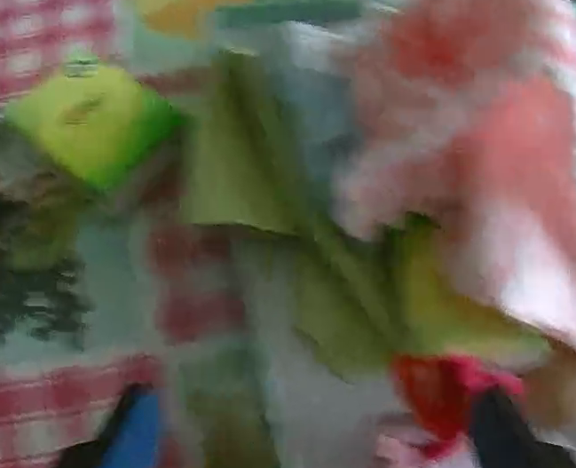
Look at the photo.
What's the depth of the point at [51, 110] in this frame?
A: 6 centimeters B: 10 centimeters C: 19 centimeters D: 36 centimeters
C

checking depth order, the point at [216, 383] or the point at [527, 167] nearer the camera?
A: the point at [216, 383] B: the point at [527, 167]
B

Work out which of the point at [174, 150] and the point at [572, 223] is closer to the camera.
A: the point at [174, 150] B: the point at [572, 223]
B

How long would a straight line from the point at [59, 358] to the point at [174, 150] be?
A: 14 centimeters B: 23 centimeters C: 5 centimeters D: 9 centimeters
D

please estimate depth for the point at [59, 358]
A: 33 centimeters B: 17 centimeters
B

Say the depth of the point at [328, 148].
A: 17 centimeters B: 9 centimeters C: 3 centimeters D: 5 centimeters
A

